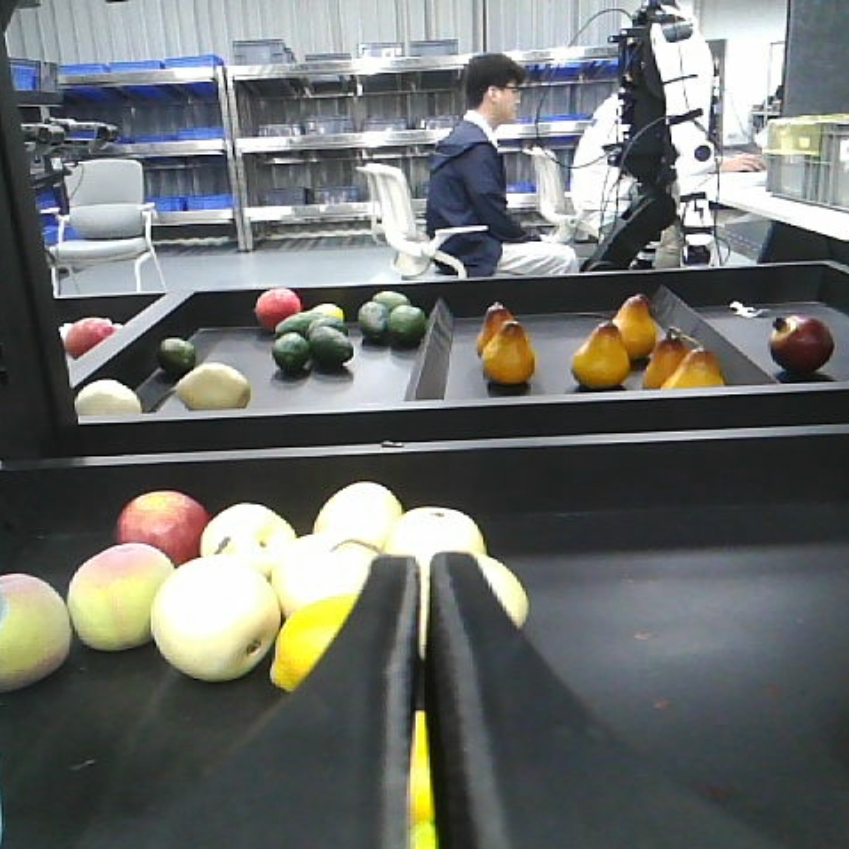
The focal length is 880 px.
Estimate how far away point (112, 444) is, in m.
0.932
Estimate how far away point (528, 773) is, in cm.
6.8
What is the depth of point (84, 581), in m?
0.644
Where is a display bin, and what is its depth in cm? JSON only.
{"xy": [730, 599], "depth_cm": 67.8}
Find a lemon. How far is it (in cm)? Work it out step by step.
Pixel: (304, 638)
Edges: (273, 680), (333, 596)
Apparent size = √((333 − 273)² + (680 − 596)²) = 103 px
Real size ≈ 6.5 cm
Distance from the camera = focal length × real size / apparent size = 880 × 6.5 / 103 = 55.5 cm
